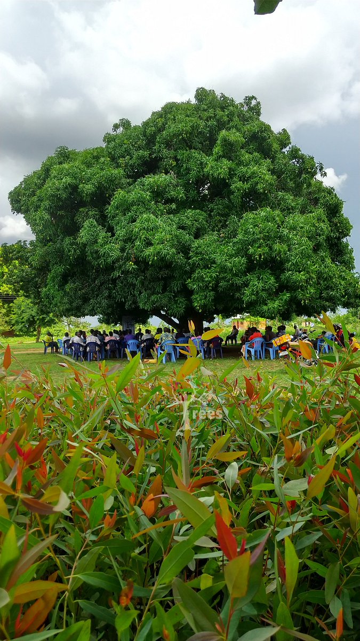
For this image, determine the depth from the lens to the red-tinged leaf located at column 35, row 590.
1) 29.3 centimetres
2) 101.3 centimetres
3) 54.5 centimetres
3

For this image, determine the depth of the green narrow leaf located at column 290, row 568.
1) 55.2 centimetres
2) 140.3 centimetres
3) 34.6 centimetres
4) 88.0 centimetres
1

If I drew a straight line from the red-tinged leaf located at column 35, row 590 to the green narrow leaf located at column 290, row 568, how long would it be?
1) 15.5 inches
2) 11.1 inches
2

